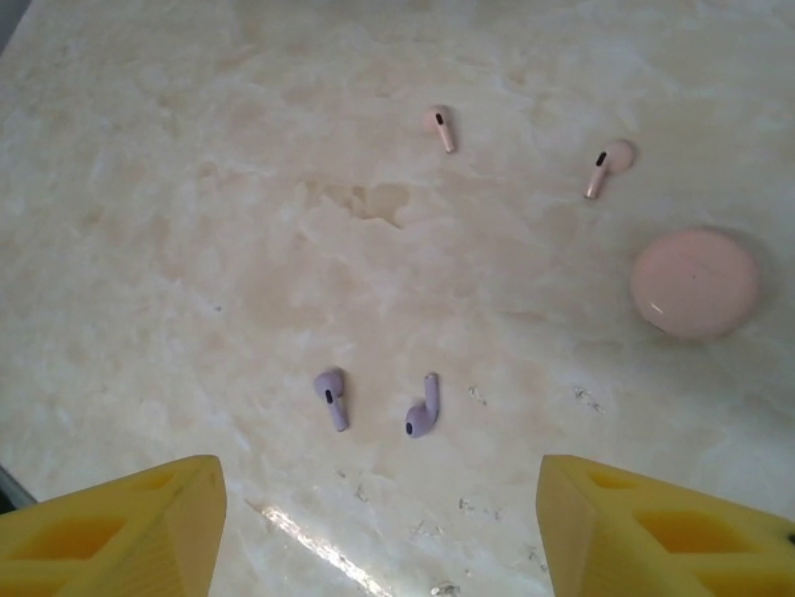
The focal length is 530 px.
Input: Check whether the purple earbud near <420, 420> sits less than 40 centimetres away from the jaw tips. Write 1 for yes and 0 for no.
Output: 1
Input: would 10 centimetres of forward travel leave the gripper short of the pale pink earbud near <618, 154>
Write 1 for yes and 0 for no.
Output: 1
Input: pointing at the pale pink earbud near <618, 154>: required horizontal and vertical move
In centimetres, please. A rough figure will do. Positive means left and up.
Output: -12, 2
